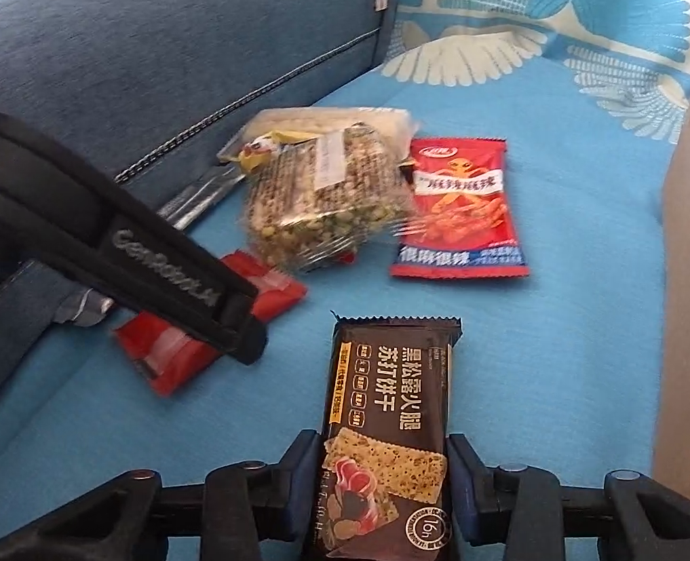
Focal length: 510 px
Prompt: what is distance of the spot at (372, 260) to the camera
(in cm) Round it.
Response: 25 centimeters from the camera.

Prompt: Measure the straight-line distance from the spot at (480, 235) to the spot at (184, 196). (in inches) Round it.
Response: That's roughly 7 inches.

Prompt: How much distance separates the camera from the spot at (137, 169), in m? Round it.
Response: 0.28 meters.

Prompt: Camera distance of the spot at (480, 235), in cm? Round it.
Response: Estimated at 25 centimeters.

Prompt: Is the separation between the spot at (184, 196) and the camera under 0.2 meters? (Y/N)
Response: N.

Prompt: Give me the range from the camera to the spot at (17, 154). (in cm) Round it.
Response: That's 8 centimeters.

